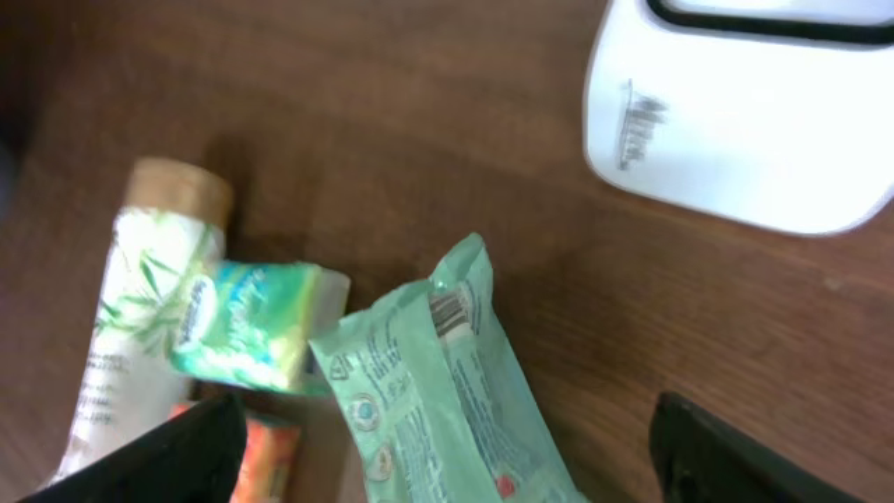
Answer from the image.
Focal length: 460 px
If the green packet at (416, 361) were nudged slightly to the left in the image, would the gap between it and the white barcode scanner at (741, 88) in the photo shrink? no
Would a robot that believes the white barcode scanner at (741, 88) is further right than the green packet at (416, 361) in this view be mistaken? no
Plotting raw top-origin pixel (x, y) centers on a standard y-up chart, which point sits nearer the chart's top, the green packet at (416, 361) or the white barcode scanner at (741, 88)? the green packet
